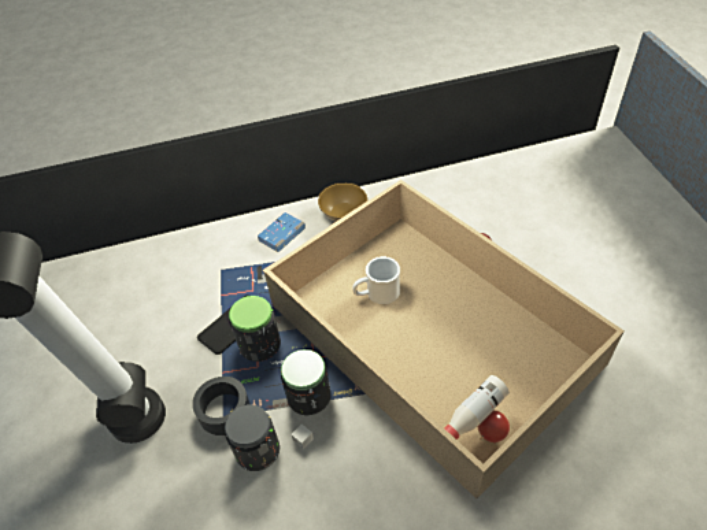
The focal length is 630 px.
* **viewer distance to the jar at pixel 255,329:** 1.22 m
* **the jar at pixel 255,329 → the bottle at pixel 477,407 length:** 0.45 m
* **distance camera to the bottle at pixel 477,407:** 1.10 m
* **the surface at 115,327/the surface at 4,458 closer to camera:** the surface at 4,458
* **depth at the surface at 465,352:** 1.28 m
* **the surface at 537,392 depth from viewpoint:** 1.21 m
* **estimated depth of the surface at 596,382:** 1.22 m
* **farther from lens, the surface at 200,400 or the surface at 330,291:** the surface at 330,291
